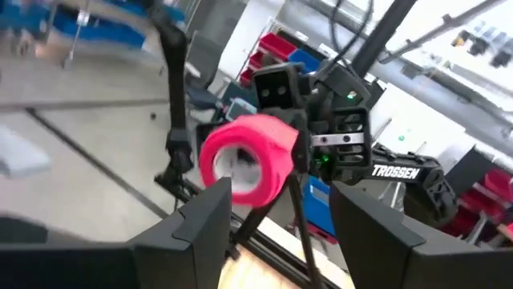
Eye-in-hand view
<question>How far is the roll at x=244, y=156 from the end effector fingertips? Give it in centimeters.</question>
<answer>4.9 cm</answer>
